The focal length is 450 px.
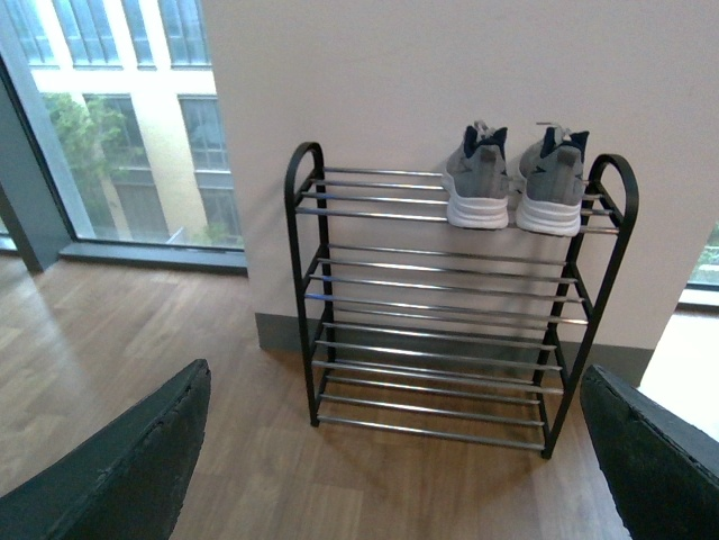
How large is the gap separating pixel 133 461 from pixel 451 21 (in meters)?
0.75

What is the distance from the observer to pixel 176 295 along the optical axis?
139.4cm

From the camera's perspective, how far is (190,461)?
0.296 ft

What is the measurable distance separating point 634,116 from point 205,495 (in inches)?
39.85

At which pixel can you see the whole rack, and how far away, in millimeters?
[438,335], 935 millimeters

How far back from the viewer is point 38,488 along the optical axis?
62 millimetres

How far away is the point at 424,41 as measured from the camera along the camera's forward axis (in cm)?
68.7

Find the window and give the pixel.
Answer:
[125,125]

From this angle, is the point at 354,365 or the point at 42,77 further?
the point at 42,77

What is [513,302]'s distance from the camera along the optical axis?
2.957 feet

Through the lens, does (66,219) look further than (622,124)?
Yes

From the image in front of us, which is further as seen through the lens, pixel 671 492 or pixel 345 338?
pixel 345 338

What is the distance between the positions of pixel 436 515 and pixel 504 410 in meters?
0.29

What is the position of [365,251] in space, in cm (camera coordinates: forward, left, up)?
(89.5, -1.2, 4.8)

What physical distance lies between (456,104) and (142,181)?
3.663ft

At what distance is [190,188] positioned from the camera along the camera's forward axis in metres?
1.41

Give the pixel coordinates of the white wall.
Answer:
[371,79]

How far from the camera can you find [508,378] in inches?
39.31

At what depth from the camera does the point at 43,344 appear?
1248mm

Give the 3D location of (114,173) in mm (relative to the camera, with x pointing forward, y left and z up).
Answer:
(1447, 801, 331)
